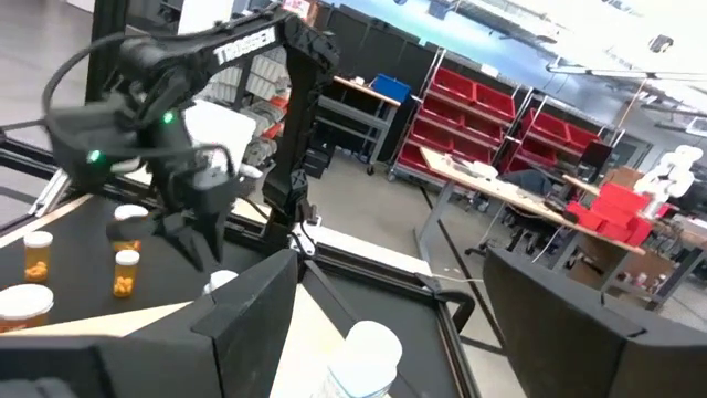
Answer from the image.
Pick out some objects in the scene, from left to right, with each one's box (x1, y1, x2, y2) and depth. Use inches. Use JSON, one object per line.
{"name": "white pill bottle", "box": [312, 321, 402, 398], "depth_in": 9.4}
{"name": "blue bin", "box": [371, 74, 410, 103], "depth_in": 165.4}
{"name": "red shelving rack", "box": [393, 69, 516, 180], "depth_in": 173.4}
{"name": "red storage bin", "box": [410, 119, 453, 153], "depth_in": 173.5}
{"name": "red storage bin", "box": [419, 97, 464, 129], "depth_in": 172.6}
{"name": "red storage bin", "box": [430, 69, 475, 104], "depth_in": 172.7}
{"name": "red storage bin", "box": [453, 136, 492, 164], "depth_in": 175.5}
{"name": "red storage bin", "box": [464, 114, 504, 146], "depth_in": 175.4}
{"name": "black office chair", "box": [464, 169, 557, 255], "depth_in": 121.5}
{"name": "red storage bin", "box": [473, 83, 516, 123], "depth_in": 176.0}
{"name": "red storage bin", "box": [517, 140, 557, 167], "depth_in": 182.8}
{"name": "red storage bin", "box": [523, 108, 569, 145], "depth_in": 182.2}
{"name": "red storage bin", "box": [567, 201, 603, 230], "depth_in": 102.8}
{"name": "red storage bin", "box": [568, 125, 601, 153], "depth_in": 181.6}
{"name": "red storage bin", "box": [597, 221, 631, 242], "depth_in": 101.6}
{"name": "red storage bin", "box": [599, 182, 651, 214], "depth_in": 99.9}
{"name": "red storage bin", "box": [625, 217, 653, 247], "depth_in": 100.0}
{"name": "black monitor", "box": [668, 179, 707, 216], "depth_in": 120.7}

